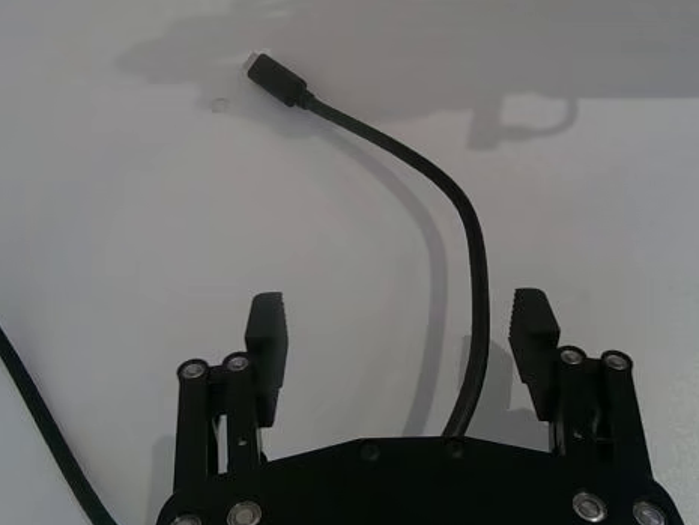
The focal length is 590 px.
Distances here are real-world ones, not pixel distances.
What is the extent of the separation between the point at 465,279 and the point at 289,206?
0.077 meters

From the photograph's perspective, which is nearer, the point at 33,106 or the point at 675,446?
the point at 675,446

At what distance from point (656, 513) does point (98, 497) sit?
0.536 feet

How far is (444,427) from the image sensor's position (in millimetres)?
190

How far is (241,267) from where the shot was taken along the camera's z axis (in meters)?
0.230

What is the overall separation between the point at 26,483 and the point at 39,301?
7.0 centimetres

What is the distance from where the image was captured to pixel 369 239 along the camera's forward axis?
0.228m

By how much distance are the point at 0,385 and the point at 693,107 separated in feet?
0.958

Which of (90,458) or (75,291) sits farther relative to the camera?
(75,291)

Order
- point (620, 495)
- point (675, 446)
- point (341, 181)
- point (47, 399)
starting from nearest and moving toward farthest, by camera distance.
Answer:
point (620, 495) → point (675, 446) → point (47, 399) → point (341, 181)

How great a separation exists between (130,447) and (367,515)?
0.390 feet

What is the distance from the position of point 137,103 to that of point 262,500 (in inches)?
8.99

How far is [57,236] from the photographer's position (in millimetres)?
251

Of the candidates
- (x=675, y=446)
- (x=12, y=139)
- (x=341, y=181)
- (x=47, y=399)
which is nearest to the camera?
(x=675, y=446)

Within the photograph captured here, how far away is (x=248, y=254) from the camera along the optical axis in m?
0.232

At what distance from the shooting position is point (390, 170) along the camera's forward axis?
243 millimetres

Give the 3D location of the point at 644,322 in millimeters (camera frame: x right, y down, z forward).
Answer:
(101, 21, 197)

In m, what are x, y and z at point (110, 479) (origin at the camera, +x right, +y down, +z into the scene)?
(-0.077, 0.070, 0.194)

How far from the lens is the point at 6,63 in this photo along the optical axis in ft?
1.036

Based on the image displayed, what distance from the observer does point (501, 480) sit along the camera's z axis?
0.369 feet

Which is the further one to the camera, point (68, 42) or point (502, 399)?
point (68, 42)

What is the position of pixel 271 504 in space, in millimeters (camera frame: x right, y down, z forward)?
(-14, 45, 111)

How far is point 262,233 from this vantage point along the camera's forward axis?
236 millimetres
